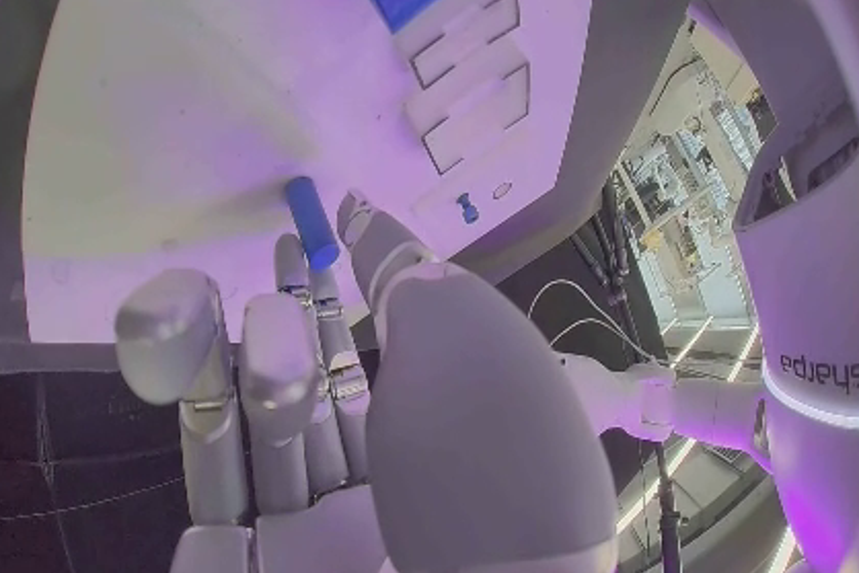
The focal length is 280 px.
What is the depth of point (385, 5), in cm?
6.1
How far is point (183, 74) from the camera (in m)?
0.069
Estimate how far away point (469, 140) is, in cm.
14.9
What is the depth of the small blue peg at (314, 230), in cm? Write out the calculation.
Physical size ≈ 4.5 cm
Edges: (294, 177), (328, 268)
Size in the image = √((328 − 294)² + (268 − 177)²) = 97 px
Depth = focal length × physical size ÷ size in the image = 280 × 4.5 ÷ 97 = 13.0 cm
